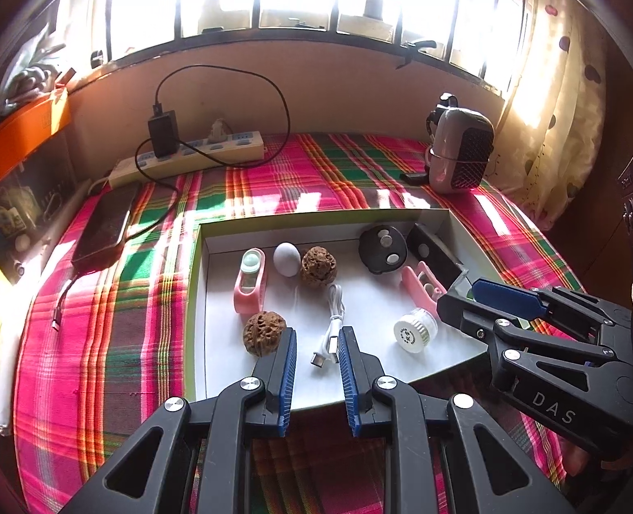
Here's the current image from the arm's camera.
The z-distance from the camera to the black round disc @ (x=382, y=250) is 21 cm.
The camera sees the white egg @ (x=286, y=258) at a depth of 19 cm.
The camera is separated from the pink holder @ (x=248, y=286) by 17 cm.
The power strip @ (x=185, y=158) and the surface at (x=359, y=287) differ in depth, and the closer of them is the surface at (x=359, y=287).
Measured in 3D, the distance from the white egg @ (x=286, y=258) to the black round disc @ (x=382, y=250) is 8 cm.
